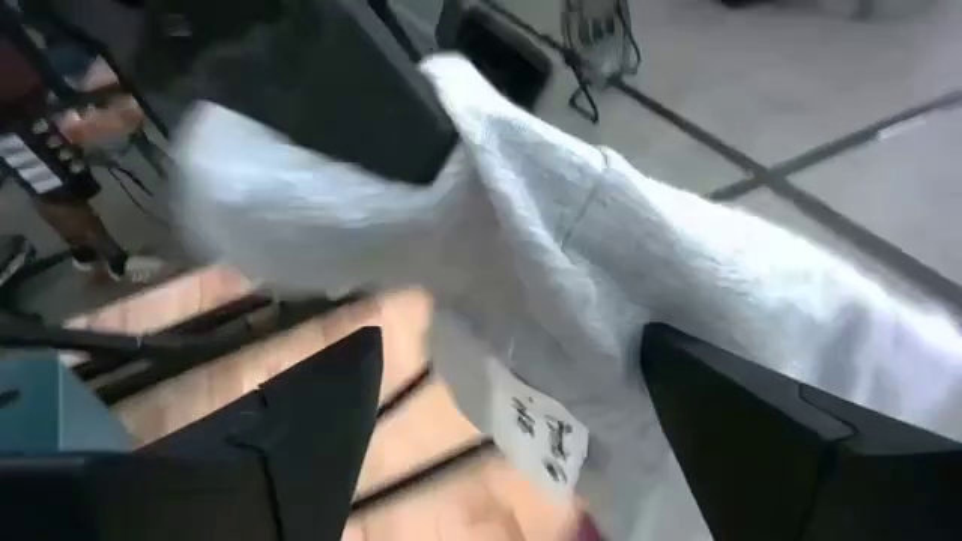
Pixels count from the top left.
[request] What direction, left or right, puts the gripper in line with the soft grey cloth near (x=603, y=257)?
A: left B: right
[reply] B
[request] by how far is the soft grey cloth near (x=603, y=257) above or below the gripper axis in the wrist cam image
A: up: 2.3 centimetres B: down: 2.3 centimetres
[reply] A
